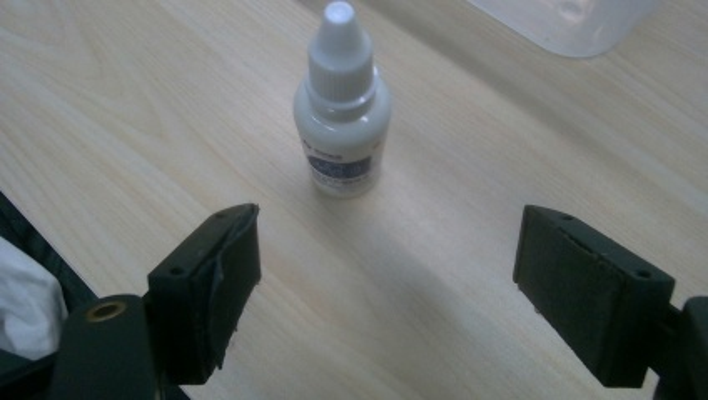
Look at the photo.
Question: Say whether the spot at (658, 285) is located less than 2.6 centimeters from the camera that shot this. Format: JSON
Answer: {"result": false}

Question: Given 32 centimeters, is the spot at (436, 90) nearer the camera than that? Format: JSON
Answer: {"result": true}

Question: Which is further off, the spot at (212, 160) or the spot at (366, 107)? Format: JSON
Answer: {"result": "spot at (212, 160)"}

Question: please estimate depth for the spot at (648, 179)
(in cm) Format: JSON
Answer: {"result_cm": 14.9}

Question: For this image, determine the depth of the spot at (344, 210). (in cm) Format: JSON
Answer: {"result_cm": 14.9}

